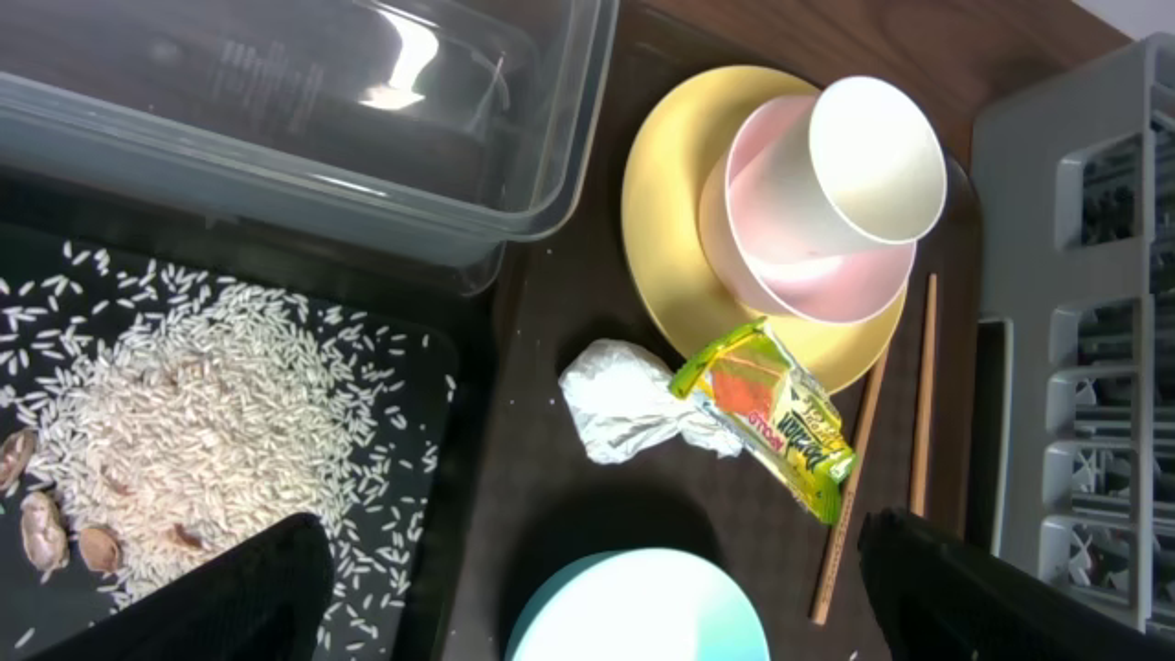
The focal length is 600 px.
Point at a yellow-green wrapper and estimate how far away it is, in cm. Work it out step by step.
Pixel: (744, 379)
Edges: (751, 453), (814, 379)
Size in the image = √((814 - 751)² + (453 - 379)²) = 97 px
Physical size ≈ 4.9 cm
Depth = focal length · physical size / size in the image = 600 · 4.9 / 97 = 30.3 cm
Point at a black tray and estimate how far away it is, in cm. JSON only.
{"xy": [50, 212], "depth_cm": 22.0}
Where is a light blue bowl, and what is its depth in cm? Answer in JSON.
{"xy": [643, 604], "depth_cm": 27.4}
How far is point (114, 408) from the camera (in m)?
0.222
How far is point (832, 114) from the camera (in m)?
0.257
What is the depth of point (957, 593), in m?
0.073
